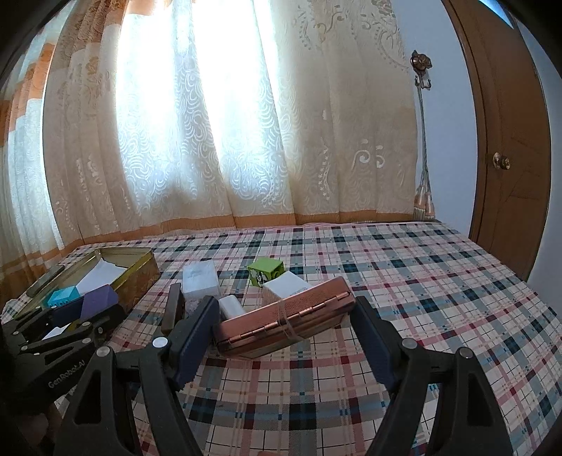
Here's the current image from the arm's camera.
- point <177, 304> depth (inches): 9.0
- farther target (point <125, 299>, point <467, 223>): point <467, 223>
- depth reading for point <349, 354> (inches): 7.1
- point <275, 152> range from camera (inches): 16.7
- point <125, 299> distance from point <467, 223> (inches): 36.9
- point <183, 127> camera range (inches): 15.5
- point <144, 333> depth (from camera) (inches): 8.2
